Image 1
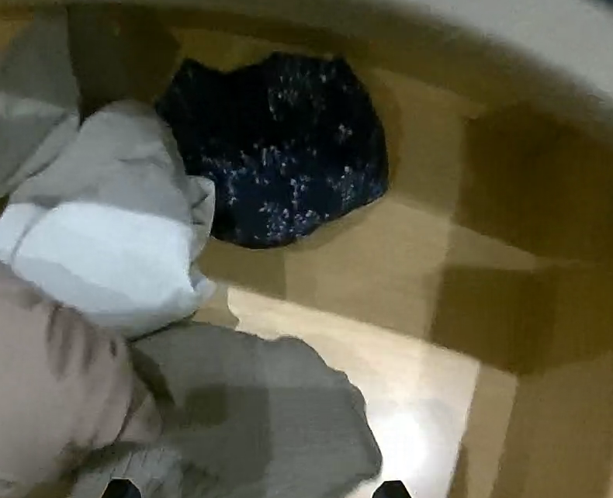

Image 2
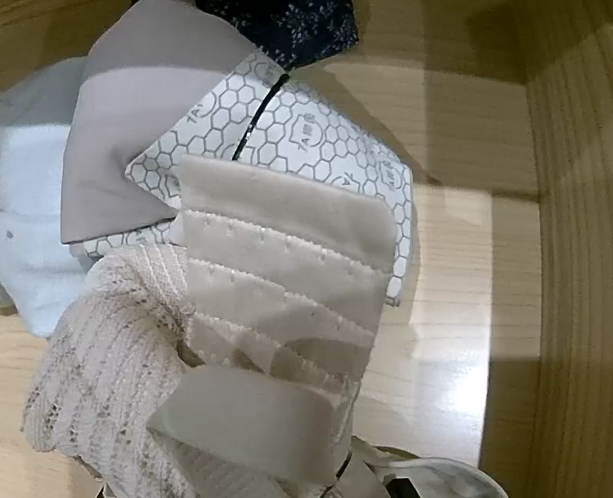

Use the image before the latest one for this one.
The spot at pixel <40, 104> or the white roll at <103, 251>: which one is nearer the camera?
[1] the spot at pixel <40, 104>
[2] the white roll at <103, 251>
2
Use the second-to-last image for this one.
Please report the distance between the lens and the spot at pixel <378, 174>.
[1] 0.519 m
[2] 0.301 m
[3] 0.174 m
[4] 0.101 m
3
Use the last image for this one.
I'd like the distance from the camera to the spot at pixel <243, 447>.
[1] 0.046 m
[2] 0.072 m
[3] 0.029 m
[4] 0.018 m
2
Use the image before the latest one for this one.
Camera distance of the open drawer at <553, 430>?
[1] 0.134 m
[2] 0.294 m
1
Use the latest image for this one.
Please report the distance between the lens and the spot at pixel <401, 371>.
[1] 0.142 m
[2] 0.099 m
1
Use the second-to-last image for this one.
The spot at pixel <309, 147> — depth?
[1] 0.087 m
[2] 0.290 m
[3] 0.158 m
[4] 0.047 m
3
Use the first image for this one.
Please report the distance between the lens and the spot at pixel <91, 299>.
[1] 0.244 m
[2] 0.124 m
2
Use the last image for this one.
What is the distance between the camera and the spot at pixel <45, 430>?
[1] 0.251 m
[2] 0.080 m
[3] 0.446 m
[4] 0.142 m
2
